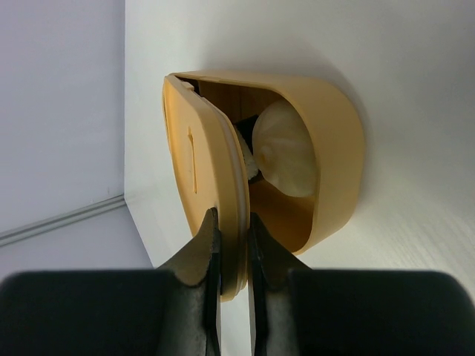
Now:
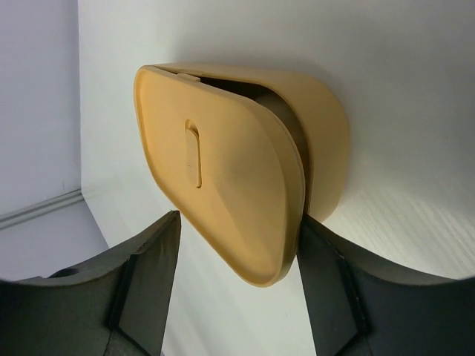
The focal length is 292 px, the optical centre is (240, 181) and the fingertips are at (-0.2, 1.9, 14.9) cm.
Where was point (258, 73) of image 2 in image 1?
[273, 79]
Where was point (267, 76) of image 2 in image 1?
[281, 82]
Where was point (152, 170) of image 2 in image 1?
[176, 177]
